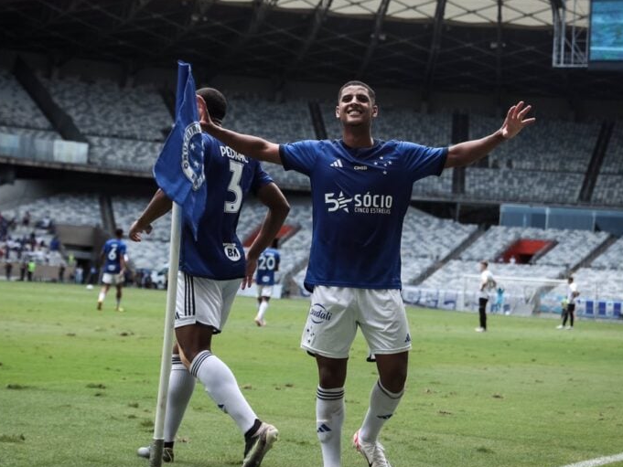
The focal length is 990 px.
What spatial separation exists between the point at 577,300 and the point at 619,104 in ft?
100

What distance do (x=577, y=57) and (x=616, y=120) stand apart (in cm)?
2099

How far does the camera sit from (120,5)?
58702mm

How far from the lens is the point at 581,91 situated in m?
72.0

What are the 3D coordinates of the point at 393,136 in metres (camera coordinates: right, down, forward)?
(5.88, -6.92, 70.82)

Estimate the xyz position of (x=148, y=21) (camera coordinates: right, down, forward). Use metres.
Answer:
(-9.99, -13.02, 60.72)

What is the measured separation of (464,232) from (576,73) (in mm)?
13228

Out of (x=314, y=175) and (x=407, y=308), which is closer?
(x=314, y=175)

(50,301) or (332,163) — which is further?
(50,301)

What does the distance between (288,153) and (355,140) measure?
472 millimetres

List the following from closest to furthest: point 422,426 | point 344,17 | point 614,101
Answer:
point 422,426 < point 344,17 < point 614,101

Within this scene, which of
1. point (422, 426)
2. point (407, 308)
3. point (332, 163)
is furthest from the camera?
point (407, 308)

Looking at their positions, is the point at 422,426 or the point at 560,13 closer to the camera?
the point at 422,426

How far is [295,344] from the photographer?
64.4 ft

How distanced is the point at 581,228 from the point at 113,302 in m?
39.0

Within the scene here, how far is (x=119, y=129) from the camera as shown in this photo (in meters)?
68.9

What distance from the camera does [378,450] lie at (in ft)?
22.5

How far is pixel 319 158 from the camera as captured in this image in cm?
685

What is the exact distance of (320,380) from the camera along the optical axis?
6.77m

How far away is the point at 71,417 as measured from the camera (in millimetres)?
8649

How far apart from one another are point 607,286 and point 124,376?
44.8m

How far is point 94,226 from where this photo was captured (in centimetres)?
6317

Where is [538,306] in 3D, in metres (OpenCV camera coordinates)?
(11.21, 3.62, 49.12)
